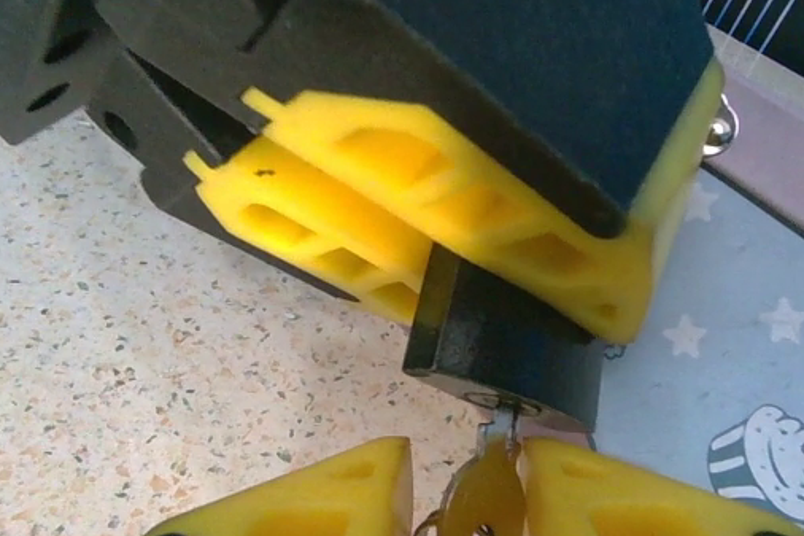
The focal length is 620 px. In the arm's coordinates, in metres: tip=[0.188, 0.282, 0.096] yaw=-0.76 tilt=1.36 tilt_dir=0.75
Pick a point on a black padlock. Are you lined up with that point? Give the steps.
Black padlock: at (502, 336)
Going straight down, the gripper lands at: (465, 469)
Error right in the picture ~ -0.001 m
Error up in the picture ~ 0.006 m
Picture right, in the arm's axes = (cos(yaw), sin(yaw)) = (cos(-0.76), sin(-0.76)) = (0.725, -0.689)
Picture up, in the arm's axes = (-sin(yaw), cos(yaw)) = (0.689, 0.725)
Move = error right * picture right + error up * picture up = -0.001 * (0.725, -0.689) + 0.006 * (0.689, 0.725) = (0.003, 0.005) m
Goal = tip + move = (0.188, 0.282) + (0.003, 0.005) = (0.191, 0.287) m
Length of the move = sqrt(0.003**2 + 0.005**2) = 0.006 m
Lined up (within 0.02 m)? 0.006 < 0.02, so yes
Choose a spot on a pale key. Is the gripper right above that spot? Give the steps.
Pale key: at (479, 519)
Going straight down, the gripper lands at: (465, 469)
Error right in the picture ~ 0.002 m
Error up in the picture ~ -0.008 m
Picture right, in the arm's axes = (cos(yaw), sin(yaw)) = (cos(-0.76), sin(-0.76)) = (0.725, -0.689)
Picture up, in the arm's axes = (-sin(yaw), cos(yaw)) = (0.689, 0.725)
Move = error right * picture right + error up * picture up = 0.002 * (0.725, -0.689) + (-0.008) * (0.689, 0.725) = (-0.004, -0.007) m
Goal = tip + move = (0.188, 0.282) + (-0.004, -0.007) = (0.184, 0.275) m
Length of the move = sqrt((-0.004)**2 + (-0.007)**2) = 0.008 m
Lined up (within 0.02 m)? 0.008 < 0.02, so yes
